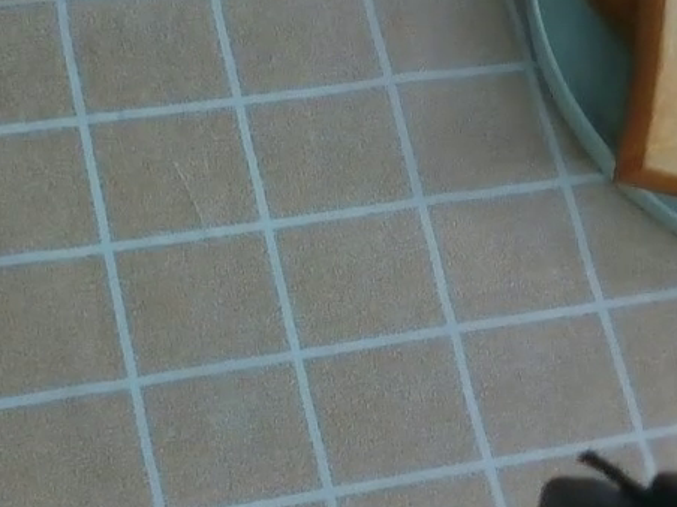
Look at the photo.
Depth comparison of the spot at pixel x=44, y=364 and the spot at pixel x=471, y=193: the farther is the spot at pixel x=471, y=193.
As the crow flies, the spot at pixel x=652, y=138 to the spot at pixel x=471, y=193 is 0.054 m.
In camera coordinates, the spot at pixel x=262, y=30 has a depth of 0.416 m.
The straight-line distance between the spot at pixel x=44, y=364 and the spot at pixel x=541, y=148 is 0.174 m.
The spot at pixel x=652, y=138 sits 0.406 m from the camera.
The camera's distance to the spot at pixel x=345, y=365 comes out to 0.393 m.
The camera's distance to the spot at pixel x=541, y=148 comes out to 0.439 m.
